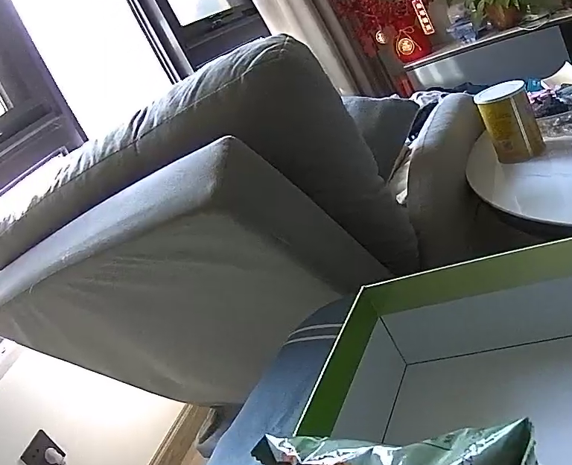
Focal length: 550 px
The surface at (315, 348) and the surface at (62, 130): which is further from the camera?
Answer:
the surface at (62, 130)
Say whether the surface at (169, 187) sits closer to the lens than the surface at (188, 412) does. Answer yes or no.
Answer:
yes
i need the depth for the surface at (67, 35)
A rough figure will do.
Answer:
1.6m
Guess how far the surface at (50, 103) is from the lens. A rough figure will do.
Answer:
1.4m
I want to know how far the surface at (364, 200) is from the camera. A rough figure will do.
Answer:
0.6m
Give the 3D distance separating the surface at (50, 103) and the surface at (315, 348). A rough figure will do.
Answer:
1.3m
In three-dimensional space, how far apart are the surface at (188, 412) and the surface at (364, 200)? A rough figure will do.
Answer:
1.0m
